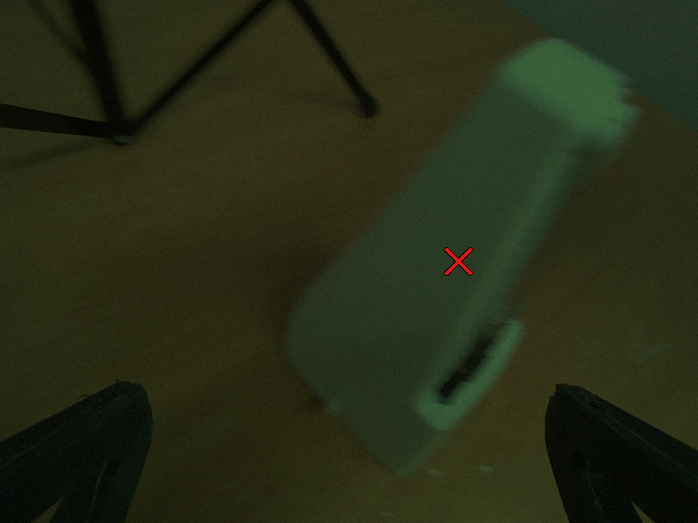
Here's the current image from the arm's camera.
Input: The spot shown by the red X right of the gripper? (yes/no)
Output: Yes.
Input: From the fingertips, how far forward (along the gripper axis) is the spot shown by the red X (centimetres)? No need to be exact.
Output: 6 cm.
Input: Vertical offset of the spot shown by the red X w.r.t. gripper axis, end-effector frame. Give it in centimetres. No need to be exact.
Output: Up 1 cm.
